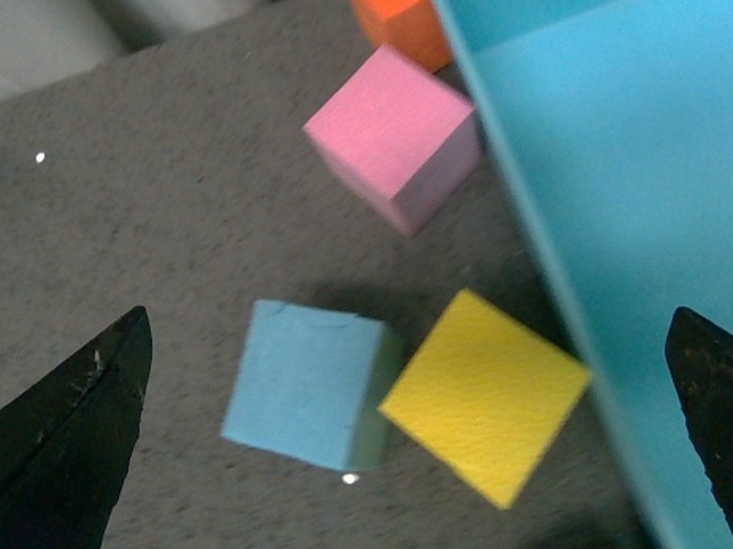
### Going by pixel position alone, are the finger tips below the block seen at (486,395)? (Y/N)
N

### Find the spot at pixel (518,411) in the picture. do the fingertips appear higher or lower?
higher

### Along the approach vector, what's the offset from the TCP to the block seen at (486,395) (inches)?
3.5 inches

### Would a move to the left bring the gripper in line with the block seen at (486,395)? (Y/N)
N

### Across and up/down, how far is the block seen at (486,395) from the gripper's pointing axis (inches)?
1.8 inches to the right and 4.6 inches down

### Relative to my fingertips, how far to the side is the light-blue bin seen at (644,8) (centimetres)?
16.2 centimetres to the right

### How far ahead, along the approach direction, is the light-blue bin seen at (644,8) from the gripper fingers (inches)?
11.1 inches

